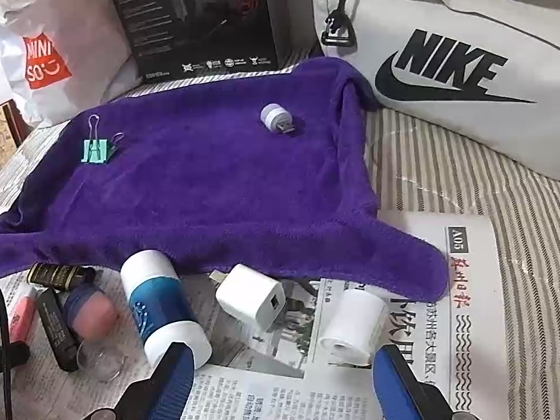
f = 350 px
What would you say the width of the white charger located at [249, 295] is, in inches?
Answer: 1.5 inches.
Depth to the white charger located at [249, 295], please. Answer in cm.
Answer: 19.0 centimeters.
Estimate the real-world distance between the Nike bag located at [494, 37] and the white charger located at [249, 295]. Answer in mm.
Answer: 262 millimeters.
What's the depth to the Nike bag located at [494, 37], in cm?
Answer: 19.5 centimeters.
